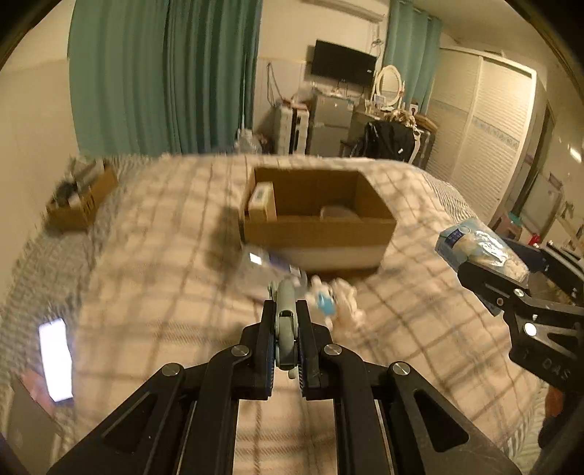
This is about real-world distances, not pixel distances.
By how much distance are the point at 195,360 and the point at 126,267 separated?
17.4cm

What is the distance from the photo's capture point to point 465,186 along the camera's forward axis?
1.856 metres

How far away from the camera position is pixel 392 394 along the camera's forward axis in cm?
5.4

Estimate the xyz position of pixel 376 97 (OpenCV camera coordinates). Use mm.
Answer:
(1045, -1717, 1938)

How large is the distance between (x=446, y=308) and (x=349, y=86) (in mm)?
2601

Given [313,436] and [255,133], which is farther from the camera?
[255,133]

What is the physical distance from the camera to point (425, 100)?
2023 millimetres

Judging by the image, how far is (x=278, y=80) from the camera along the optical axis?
1833 mm

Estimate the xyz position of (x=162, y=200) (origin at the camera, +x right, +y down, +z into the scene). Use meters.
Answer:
(-0.228, -0.094, 0.371)

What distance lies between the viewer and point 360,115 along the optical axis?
1978 millimetres

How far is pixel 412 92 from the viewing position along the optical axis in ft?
6.366

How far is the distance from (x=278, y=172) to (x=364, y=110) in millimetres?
2270

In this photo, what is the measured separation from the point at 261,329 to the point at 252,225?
199 millimetres

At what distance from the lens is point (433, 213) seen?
42.4 cm

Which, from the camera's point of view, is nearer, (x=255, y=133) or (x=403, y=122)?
(x=403, y=122)

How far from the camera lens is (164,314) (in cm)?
20.0

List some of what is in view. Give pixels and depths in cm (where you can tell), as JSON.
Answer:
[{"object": "lit phone", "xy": [55, 358]}, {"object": "small carton", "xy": [261, 201], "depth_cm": 31.4}, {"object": "clear plastic bag", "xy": [263, 267]}, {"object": "grey folding hanger", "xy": [287, 329]}, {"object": "box", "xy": [318, 234], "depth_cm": 28.6}]

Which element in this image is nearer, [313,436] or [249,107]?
[313,436]
